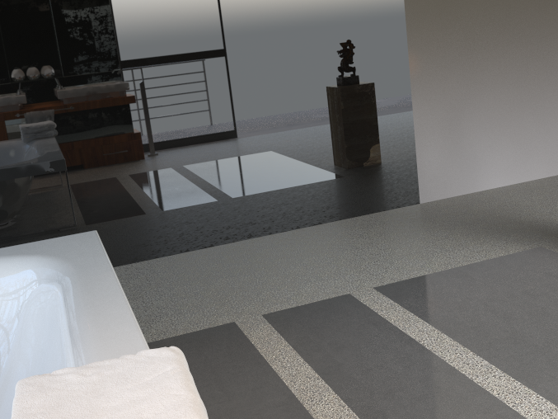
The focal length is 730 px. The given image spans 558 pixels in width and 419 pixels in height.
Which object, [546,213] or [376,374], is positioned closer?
[376,374]

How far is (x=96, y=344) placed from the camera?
180 centimetres

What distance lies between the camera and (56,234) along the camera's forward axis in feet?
13.3

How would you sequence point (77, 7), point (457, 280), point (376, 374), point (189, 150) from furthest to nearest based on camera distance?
point (189, 150), point (77, 7), point (457, 280), point (376, 374)

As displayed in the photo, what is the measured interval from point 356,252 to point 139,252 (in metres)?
1.25

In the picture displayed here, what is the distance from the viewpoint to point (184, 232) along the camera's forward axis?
14.1ft

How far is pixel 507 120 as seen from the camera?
16.0 feet

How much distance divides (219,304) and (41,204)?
126cm

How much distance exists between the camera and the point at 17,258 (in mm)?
2684

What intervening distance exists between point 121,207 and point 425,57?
2099mm

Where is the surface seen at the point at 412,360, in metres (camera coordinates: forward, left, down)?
(2.61, -0.48, 0.54)

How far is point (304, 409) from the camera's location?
7.80 feet

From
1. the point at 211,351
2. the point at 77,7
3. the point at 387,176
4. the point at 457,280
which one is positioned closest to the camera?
the point at 211,351

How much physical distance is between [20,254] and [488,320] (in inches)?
70.8

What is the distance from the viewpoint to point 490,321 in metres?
2.86

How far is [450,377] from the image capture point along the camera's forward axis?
2461 millimetres

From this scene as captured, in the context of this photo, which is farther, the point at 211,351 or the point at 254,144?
the point at 254,144

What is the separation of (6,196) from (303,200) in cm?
170

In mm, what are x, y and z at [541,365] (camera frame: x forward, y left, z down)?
(2457, -889, 528)

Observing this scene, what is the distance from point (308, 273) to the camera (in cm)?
368

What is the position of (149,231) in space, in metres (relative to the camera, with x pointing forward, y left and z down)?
(4.22, 0.74, 0.12)

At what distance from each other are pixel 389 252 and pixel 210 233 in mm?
1109

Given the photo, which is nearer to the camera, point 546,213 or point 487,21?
point 546,213
